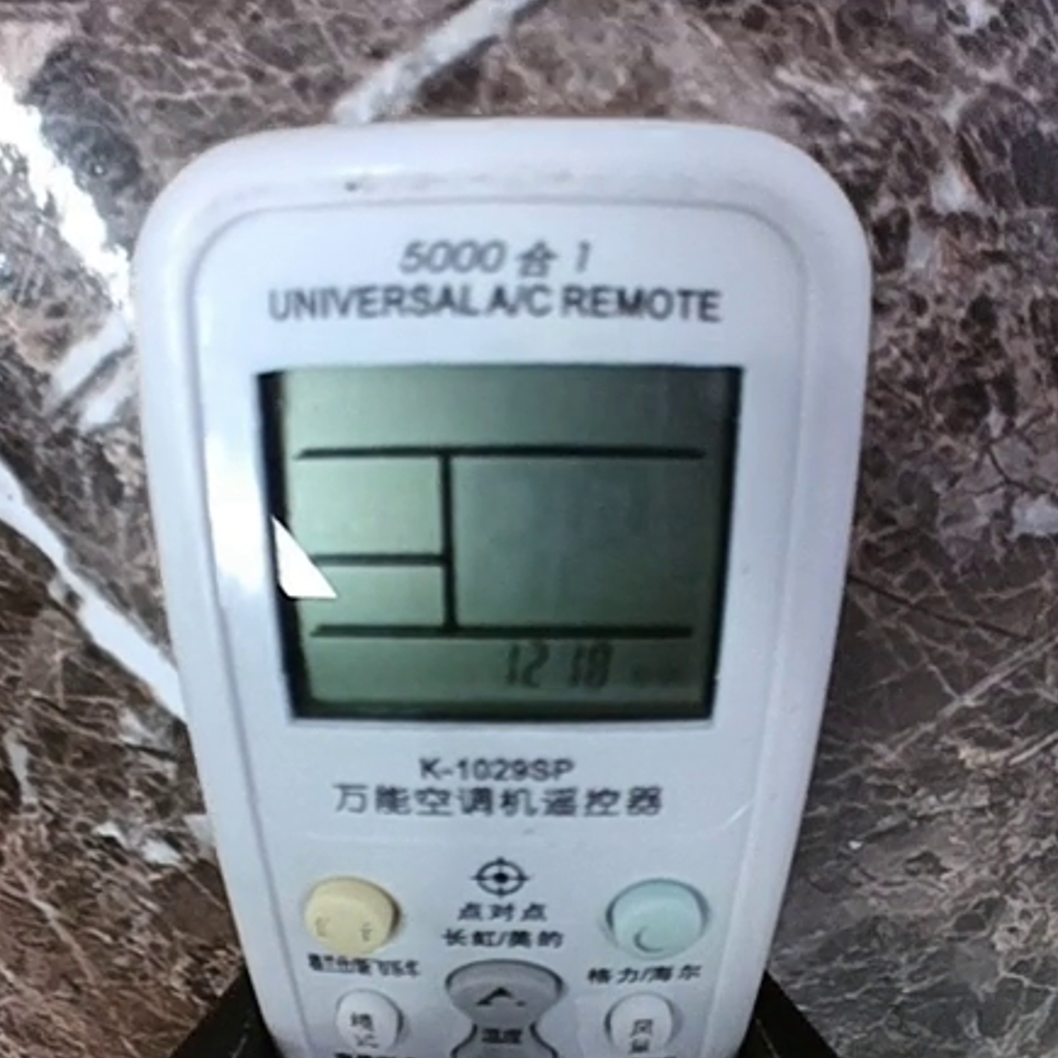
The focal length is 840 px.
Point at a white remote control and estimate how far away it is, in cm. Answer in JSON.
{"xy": [504, 390], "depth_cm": 4.9}
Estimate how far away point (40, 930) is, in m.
0.107
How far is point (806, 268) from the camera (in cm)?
4.6
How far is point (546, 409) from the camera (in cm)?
5.0
